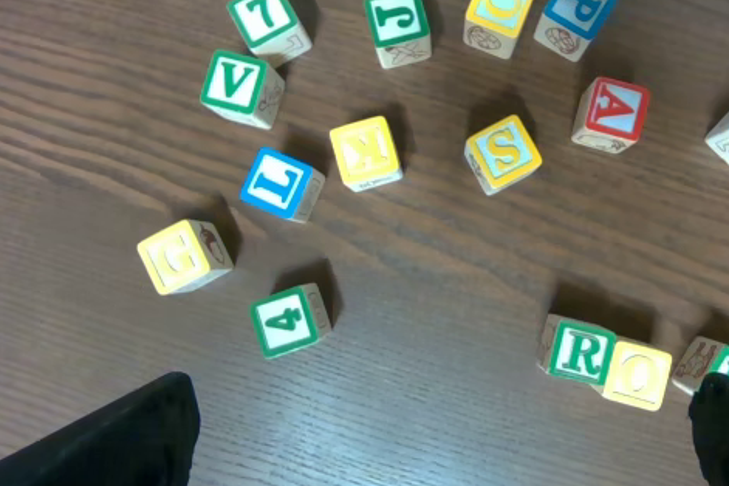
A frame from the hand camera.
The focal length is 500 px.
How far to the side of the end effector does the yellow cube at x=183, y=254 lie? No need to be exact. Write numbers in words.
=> thirteen centimetres to the left
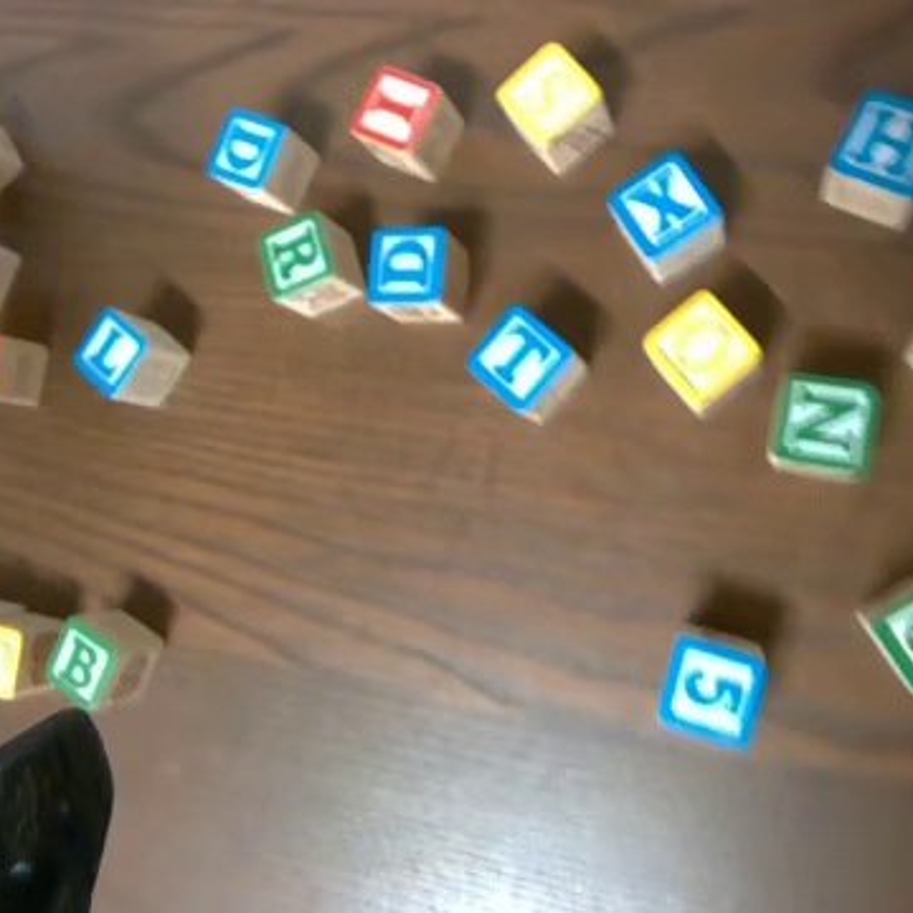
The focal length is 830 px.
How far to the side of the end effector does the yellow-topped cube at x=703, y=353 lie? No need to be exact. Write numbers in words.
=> seven centimetres to the right
